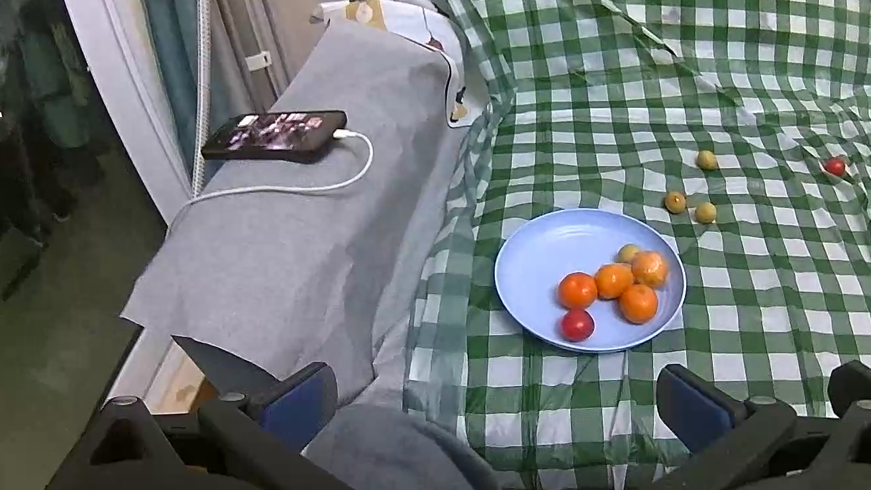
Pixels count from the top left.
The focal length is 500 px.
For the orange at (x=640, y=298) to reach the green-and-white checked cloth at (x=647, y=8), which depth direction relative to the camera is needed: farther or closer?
Farther.

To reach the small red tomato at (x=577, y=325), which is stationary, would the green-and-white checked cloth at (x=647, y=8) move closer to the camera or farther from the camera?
Closer.

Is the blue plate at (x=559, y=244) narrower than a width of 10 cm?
No.

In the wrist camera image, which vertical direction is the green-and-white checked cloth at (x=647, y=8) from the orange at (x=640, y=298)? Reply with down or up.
Up.

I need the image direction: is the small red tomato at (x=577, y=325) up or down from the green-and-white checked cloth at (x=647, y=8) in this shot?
Down.

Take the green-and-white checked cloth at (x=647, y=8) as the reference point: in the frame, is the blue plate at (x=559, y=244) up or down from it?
Down.

